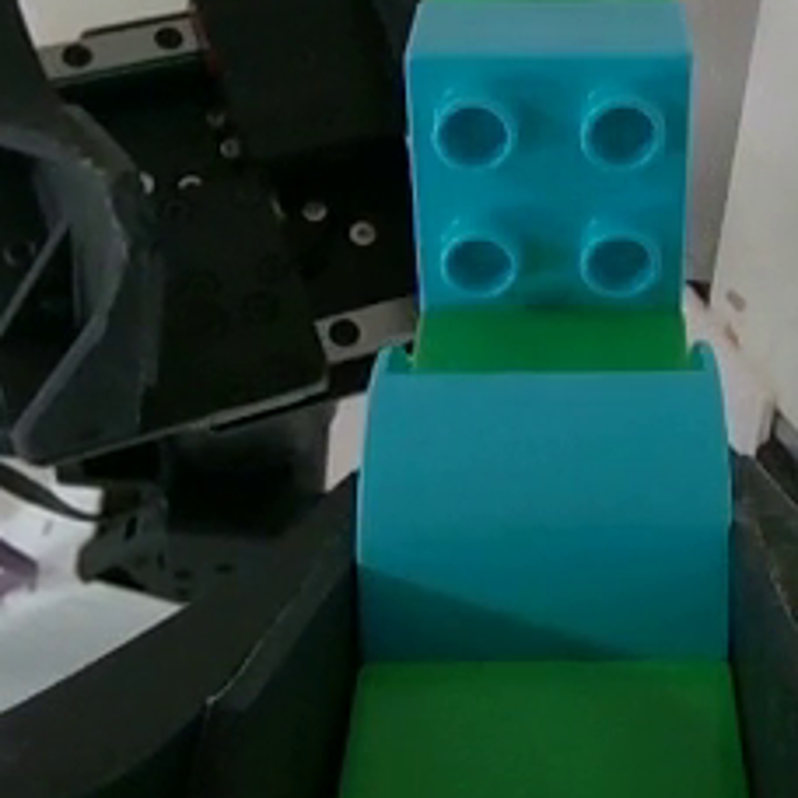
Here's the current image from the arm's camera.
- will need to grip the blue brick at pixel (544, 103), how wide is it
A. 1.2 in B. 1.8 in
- A. 1.2 in
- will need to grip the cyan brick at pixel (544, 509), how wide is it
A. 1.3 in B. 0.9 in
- A. 1.3 in
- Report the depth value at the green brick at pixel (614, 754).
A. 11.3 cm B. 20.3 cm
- A. 11.3 cm
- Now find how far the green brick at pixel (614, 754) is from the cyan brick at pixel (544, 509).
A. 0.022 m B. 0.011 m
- A. 0.022 m
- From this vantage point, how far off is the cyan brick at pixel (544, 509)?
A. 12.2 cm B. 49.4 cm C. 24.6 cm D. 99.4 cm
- A. 12.2 cm
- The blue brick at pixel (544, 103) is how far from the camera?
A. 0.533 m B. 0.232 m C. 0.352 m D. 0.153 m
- D. 0.153 m
